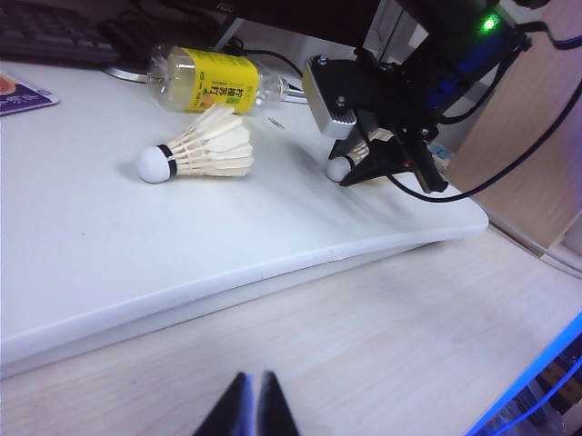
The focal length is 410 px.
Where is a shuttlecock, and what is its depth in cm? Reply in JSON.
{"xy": [215, 147], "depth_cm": 32.6}
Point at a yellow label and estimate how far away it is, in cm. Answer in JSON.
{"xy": [227, 79], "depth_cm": 44.9}
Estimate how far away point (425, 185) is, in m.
0.35
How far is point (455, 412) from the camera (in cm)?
32.3
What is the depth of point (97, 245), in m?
0.25
